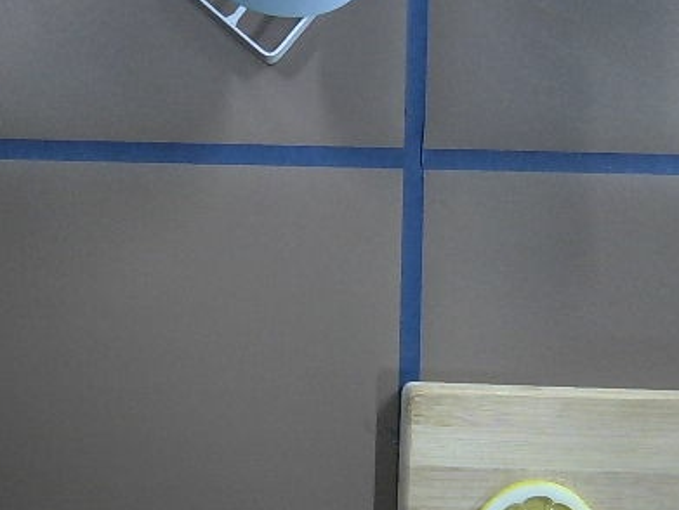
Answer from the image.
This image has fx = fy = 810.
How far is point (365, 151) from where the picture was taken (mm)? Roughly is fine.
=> 388 millimeters
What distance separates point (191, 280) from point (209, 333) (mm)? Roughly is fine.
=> 27 millimeters
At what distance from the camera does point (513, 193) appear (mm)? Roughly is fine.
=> 392 millimeters
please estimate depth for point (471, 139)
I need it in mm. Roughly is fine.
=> 391 millimeters
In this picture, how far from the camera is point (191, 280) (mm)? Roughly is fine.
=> 379 millimeters
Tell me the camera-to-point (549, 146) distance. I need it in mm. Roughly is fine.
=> 394 millimeters
